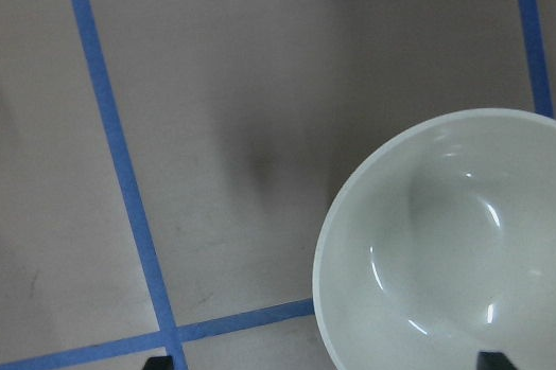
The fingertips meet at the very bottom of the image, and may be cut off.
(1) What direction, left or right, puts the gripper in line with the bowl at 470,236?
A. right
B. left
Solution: A
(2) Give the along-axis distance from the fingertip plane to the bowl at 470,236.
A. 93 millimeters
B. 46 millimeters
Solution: A
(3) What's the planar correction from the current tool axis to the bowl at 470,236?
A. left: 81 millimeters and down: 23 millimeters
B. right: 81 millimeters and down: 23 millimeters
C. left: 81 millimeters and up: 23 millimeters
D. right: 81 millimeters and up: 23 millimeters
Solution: D
